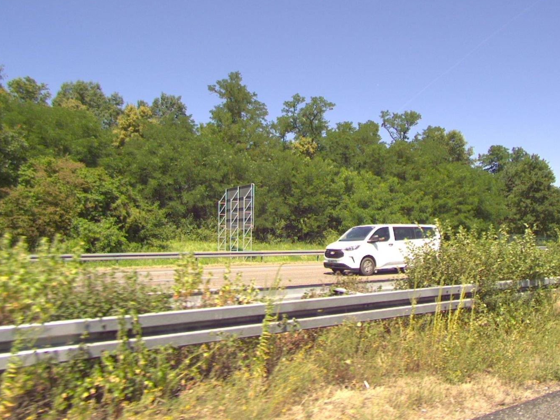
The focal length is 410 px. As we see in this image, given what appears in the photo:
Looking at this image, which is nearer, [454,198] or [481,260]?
[481,260]

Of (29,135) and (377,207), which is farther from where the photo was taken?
(377,207)

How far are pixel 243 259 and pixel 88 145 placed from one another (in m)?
16.5

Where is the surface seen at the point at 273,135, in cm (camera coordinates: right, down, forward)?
(-80, -905, 5282)

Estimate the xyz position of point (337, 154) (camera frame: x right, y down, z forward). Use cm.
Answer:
(825, -760, 5954)

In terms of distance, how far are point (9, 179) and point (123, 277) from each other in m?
23.8

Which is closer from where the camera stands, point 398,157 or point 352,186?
point 352,186

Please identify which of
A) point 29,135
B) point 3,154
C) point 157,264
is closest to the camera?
point 157,264

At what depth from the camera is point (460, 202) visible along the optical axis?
145 ft

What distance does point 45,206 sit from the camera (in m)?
22.3

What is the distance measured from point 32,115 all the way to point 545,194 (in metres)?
61.6

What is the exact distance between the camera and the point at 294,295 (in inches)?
171

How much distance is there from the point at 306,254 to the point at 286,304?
24419 millimetres

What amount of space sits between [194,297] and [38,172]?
23.4 metres

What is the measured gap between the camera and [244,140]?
172 ft

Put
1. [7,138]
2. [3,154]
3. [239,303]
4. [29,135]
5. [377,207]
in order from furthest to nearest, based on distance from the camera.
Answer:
1. [377,207]
2. [29,135]
3. [3,154]
4. [7,138]
5. [239,303]

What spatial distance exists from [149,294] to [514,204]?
65.7 metres

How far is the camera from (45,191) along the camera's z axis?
926 inches

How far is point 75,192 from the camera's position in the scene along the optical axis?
23.7 meters

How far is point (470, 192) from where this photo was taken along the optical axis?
44290 millimetres

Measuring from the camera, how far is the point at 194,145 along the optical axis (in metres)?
38.0

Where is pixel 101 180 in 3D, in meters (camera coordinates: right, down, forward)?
(-10.34, -1.60, 24.24)

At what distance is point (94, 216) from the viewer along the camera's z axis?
24684 mm
